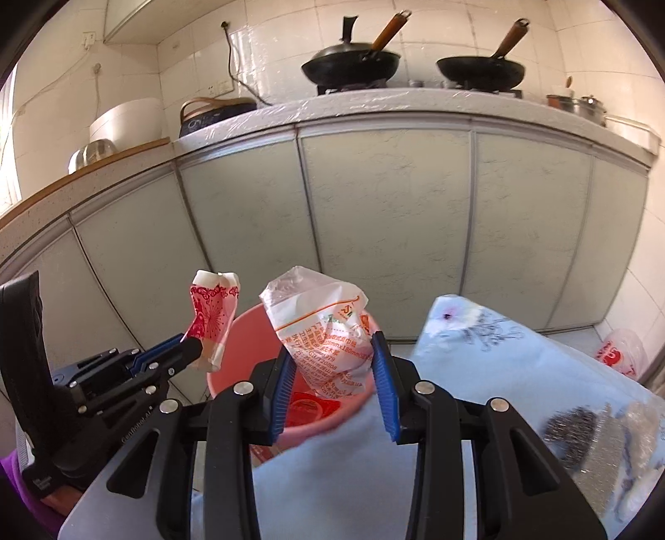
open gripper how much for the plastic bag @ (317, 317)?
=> The true width of the plastic bag @ (317, 317) is 4.0 centimetres.
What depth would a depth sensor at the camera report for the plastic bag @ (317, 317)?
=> The camera sees the plastic bag @ (317, 317) at a depth of 11.1 centimetres.
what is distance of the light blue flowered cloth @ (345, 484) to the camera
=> Measured from the camera, the light blue flowered cloth @ (345, 484) is 16.6 centimetres away.
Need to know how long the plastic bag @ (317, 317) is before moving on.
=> The estimated length of the plastic bag @ (317, 317) is 6.4 centimetres.
